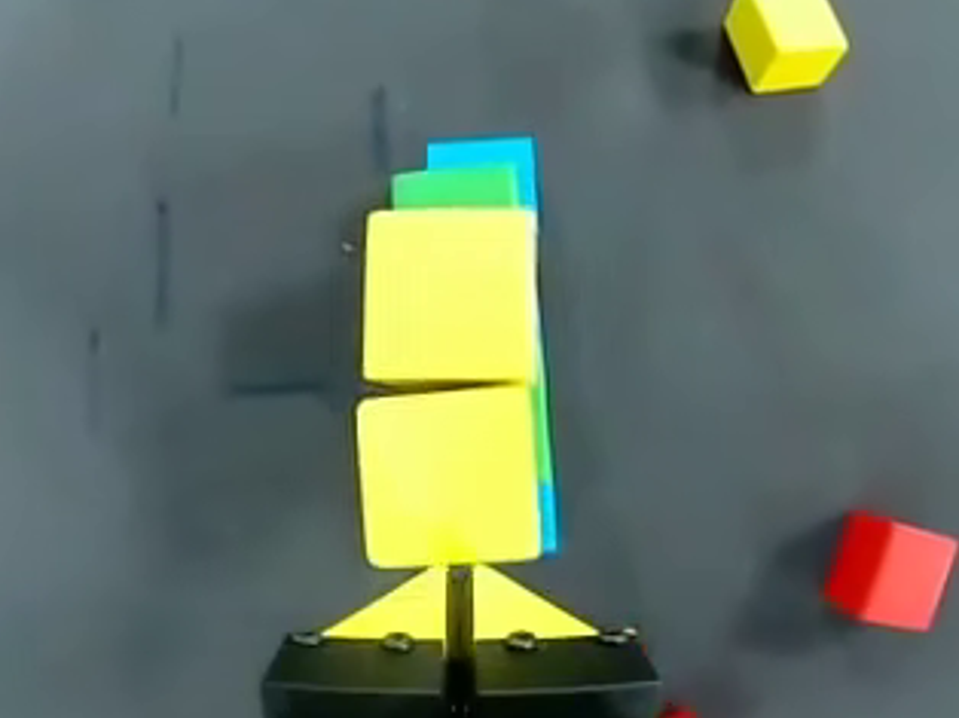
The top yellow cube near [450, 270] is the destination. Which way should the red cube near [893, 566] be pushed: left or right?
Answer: left
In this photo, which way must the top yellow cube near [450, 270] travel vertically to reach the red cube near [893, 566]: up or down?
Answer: down
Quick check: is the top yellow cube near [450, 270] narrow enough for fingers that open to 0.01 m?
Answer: nope
